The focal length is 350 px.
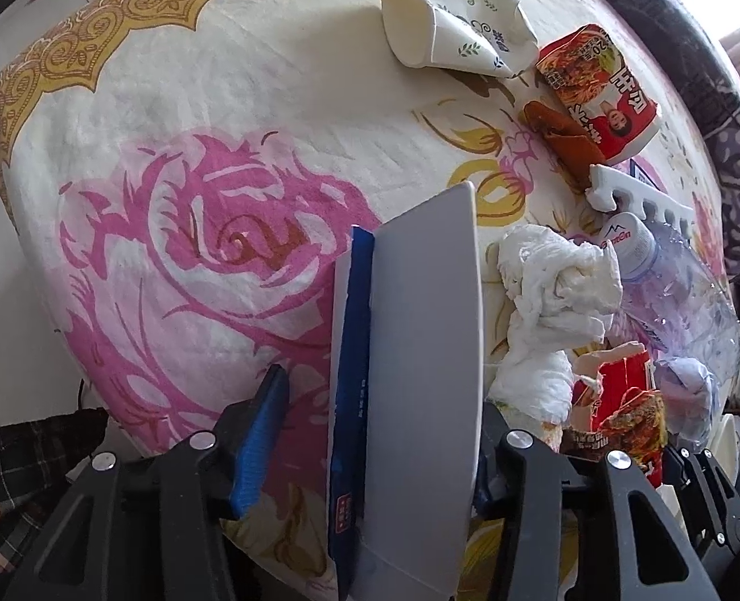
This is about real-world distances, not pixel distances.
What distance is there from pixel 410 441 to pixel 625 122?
0.715ft

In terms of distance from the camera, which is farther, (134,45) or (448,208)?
(134,45)

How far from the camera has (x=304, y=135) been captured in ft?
0.437

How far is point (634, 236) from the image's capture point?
0.131 meters

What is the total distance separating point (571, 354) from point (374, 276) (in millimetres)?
116

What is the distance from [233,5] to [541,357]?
0.235m

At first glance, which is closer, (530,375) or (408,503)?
(408,503)

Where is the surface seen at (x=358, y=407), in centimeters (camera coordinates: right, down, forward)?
(-0.3, 3.3, 10.5)

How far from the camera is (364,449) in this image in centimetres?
10.4

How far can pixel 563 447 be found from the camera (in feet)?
0.448

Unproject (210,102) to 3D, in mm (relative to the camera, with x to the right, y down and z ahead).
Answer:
(-70, -86, 124)

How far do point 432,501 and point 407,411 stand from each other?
26 millimetres

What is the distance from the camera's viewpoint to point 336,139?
5.37 inches

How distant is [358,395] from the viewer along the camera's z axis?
0.106 metres

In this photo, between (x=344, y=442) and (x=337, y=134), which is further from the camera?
(x=337, y=134)

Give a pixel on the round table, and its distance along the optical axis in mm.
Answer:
(232, 98), 127 mm

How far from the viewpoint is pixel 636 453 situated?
11.5 cm

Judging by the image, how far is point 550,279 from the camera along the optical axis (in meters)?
0.117
